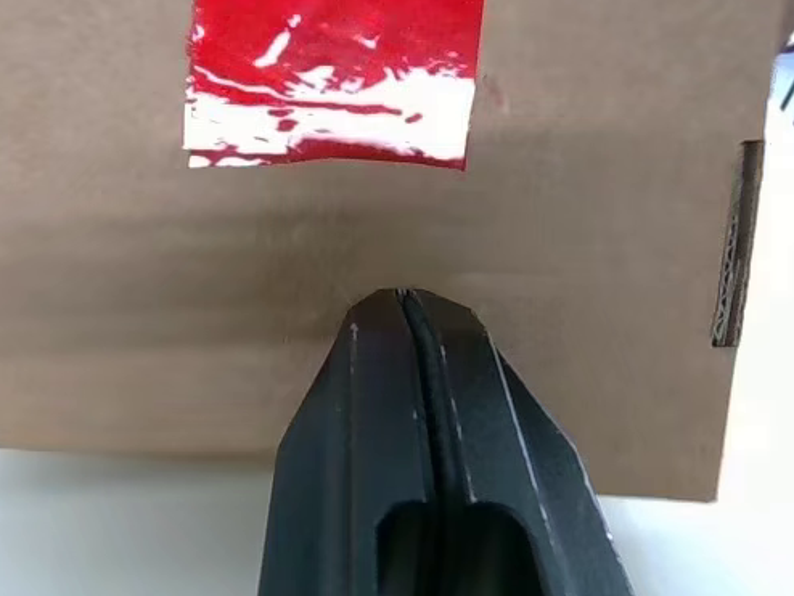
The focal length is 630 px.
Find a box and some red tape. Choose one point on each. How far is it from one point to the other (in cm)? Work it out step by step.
Box: pixel (81, 291), depth ~ 9.5 cm
Red tape: pixel (335, 39), depth ~ 9.2 cm
Gap in the image plane ~ 5.4 cm
Depth gap = 9.5 - 9.2 = 0.3 cm
Straight-line distance = sqrt(gap in the image plane**2 + depth gap**2) = sqrt(5.4**2 + 0.3**2) = 5.4 cm
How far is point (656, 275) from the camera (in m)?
0.099
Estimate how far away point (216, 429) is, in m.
0.097
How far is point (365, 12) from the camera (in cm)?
9.3
